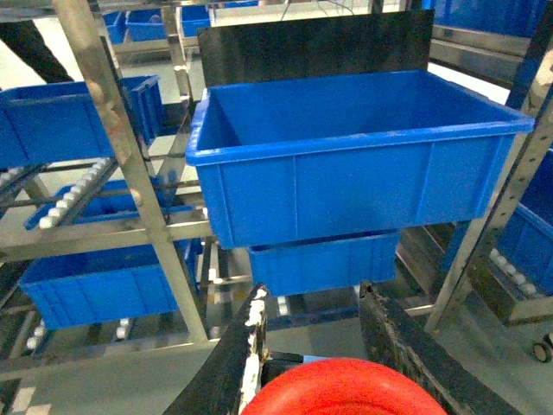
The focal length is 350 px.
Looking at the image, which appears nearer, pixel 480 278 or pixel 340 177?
pixel 340 177

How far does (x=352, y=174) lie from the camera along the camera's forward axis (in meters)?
0.488

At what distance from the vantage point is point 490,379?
39.85 inches

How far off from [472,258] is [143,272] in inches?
32.69

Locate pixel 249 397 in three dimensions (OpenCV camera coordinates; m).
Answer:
(-0.007, 0.038, 0.072)

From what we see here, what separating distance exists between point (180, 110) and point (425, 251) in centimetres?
93.1

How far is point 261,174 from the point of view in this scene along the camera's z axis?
0.473 meters

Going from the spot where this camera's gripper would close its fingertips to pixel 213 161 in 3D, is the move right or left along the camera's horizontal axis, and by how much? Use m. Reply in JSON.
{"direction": "left", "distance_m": 0.098}

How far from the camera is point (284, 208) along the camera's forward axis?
0.510m

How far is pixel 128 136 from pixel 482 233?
0.793m

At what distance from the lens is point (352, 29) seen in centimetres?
71.8

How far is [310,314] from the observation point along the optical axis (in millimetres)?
934

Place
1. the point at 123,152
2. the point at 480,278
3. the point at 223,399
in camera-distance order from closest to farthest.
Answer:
the point at 223,399 < the point at 123,152 < the point at 480,278

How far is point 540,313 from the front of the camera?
844mm

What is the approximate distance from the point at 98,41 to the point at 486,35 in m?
0.822

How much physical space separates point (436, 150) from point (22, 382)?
1.328 metres

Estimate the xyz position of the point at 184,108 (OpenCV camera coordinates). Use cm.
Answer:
(-34.2, -36.4, 119.7)

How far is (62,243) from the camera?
0.624 m

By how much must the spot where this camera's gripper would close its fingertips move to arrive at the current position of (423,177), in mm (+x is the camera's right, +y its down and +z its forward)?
(193, -76, 405)

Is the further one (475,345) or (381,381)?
(475,345)

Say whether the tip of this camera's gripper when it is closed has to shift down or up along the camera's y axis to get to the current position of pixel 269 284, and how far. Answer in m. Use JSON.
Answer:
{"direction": "down", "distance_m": 0.167}

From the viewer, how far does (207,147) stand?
553mm

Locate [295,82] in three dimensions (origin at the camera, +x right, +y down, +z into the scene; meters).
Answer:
(0.023, -0.280, 0.740)

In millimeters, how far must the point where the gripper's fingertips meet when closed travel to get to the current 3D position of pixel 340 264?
873

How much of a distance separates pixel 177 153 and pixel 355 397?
1019 mm

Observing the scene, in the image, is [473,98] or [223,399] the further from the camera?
[473,98]

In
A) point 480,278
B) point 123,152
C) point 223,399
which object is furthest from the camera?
point 480,278
